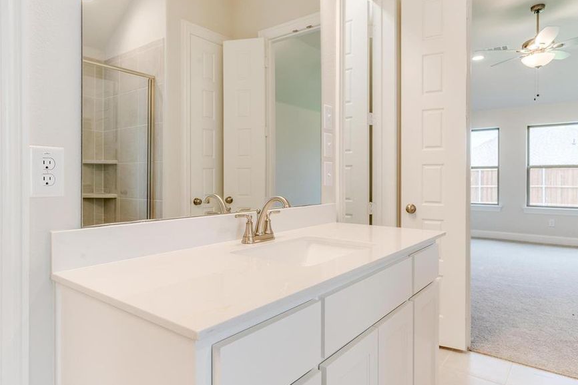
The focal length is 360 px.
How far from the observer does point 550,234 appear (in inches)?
237

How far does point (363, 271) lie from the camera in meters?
1.00

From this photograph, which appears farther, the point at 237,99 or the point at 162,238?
the point at 237,99

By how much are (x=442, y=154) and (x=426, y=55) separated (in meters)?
0.66

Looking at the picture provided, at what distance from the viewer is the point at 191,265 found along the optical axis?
0.95m

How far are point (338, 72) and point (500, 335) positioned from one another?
2.11 meters

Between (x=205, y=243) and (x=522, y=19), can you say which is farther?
(x=522, y=19)

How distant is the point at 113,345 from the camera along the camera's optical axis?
715mm

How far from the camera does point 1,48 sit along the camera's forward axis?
795 mm

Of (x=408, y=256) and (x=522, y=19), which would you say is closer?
(x=408, y=256)

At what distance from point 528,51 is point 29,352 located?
397 centimetres

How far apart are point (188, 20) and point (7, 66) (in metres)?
0.58

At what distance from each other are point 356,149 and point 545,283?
2.87 meters

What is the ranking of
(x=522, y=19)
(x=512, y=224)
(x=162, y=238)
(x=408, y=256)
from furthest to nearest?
(x=512, y=224)
(x=522, y=19)
(x=408, y=256)
(x=162, y=238)

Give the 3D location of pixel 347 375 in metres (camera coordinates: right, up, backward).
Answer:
(0.15, -0.48, -0.93)

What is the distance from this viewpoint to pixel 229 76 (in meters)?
1.33

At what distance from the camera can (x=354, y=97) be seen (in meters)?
2.50

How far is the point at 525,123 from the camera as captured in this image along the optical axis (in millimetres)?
6069

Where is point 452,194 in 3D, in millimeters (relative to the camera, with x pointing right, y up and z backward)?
(1038, -13, -2251)

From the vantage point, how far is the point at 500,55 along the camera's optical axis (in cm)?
405

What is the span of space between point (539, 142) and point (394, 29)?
5.08 m

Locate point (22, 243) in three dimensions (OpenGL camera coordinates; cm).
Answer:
(-61, -12, -82)

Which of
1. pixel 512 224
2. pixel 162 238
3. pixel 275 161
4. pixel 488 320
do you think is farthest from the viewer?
pixel 512 224
